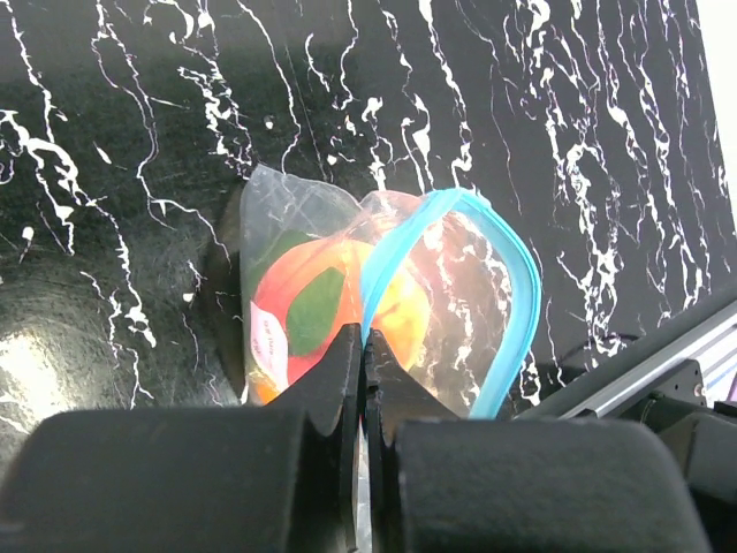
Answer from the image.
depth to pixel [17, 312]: 24.4 centimetres
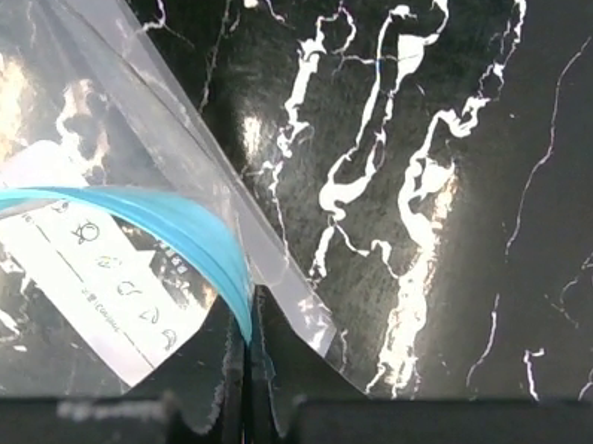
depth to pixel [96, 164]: 28.1 centimetres
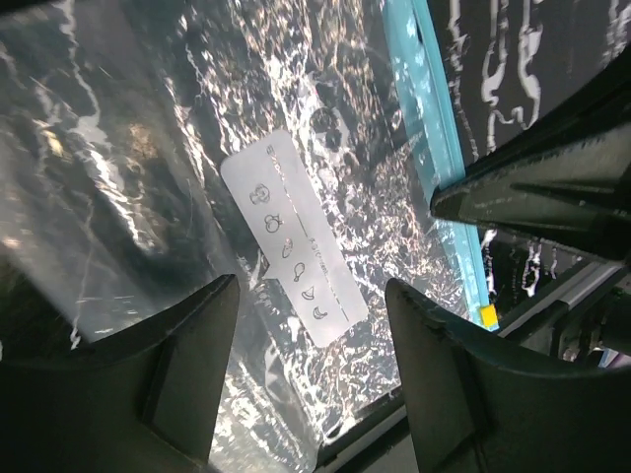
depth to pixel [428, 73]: 18.1 centimetres
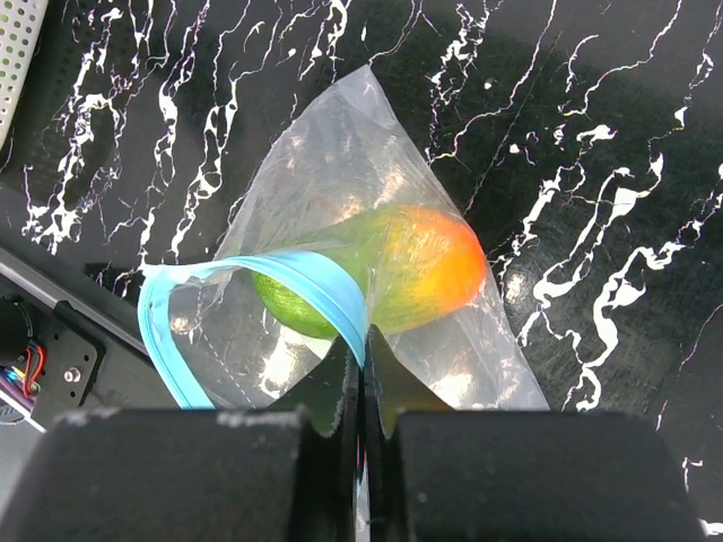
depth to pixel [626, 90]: 28.8 centimetres
